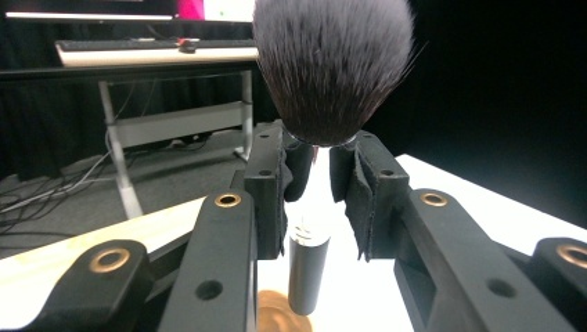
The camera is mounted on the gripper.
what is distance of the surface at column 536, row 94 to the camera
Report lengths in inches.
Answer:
32.0 in
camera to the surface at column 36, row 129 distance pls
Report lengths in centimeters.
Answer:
163.0 cm
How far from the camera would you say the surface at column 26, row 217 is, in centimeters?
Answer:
143.8 cm
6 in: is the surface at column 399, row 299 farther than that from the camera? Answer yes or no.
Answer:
yes
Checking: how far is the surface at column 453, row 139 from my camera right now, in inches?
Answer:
41.7 in
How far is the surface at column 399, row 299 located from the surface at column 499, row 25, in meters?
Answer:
0.938 m
